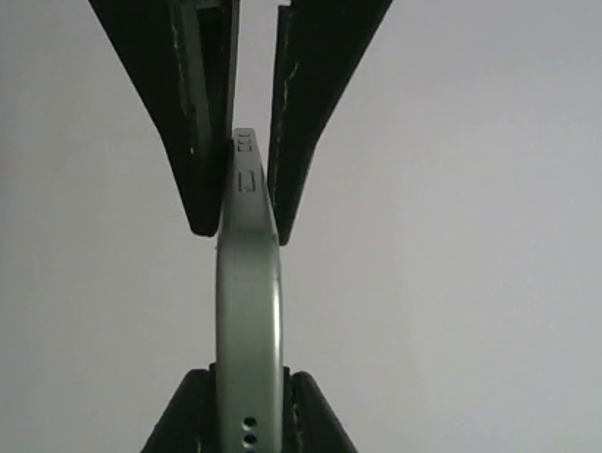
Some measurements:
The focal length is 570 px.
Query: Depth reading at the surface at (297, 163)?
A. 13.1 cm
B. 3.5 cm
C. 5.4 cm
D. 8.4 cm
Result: A
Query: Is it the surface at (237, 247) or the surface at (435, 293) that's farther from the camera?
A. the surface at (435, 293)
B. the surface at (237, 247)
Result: A
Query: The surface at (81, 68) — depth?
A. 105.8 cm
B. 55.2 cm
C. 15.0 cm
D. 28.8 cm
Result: B
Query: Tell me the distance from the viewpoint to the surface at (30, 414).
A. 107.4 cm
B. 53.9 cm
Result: B
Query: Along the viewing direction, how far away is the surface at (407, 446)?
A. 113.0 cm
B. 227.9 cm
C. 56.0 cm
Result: C
